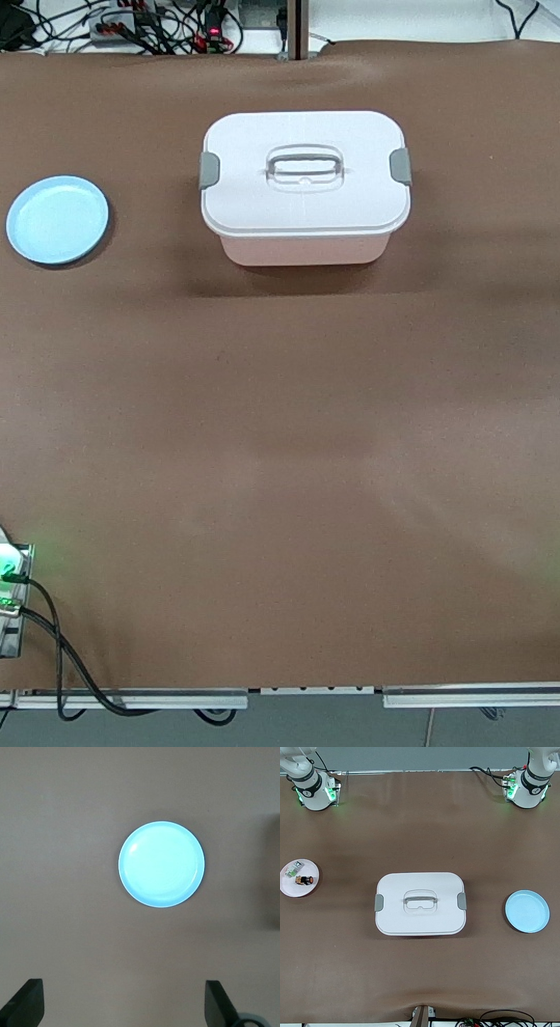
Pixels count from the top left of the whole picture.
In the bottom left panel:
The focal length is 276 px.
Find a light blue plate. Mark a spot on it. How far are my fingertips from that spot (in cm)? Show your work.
Where the fingertips would meet: pixel (123, 995), depth ≈ 16.4 cm
Light blue plate: pixel (161, 864), depth ≈ 60.8 cm
Ahead = object depth - fingertip depth = 60.8 - 16.4 = 44.4 cm
Right of the fingertips ≈ 5.5 cm
Down from the fingertips ≈ -12.1 cm
Total distance = sqrt(ahead^2 + right^2 + down^2) = sqrt(44.4^2 + 5.5^2 + (-12.1)^2) = 46.3 cm
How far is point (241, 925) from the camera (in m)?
0.62
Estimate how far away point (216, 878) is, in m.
0.61
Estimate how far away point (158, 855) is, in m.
0.61
